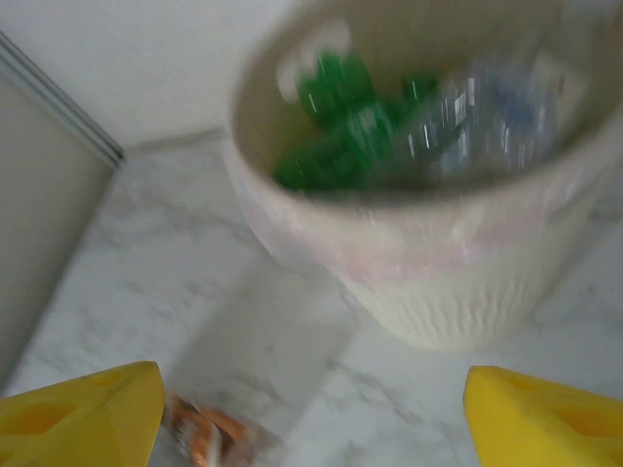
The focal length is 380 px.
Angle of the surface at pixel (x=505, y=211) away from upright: 8 deg
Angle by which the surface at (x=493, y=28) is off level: 85 deg
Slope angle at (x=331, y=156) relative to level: 17 deg
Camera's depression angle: 51 deg
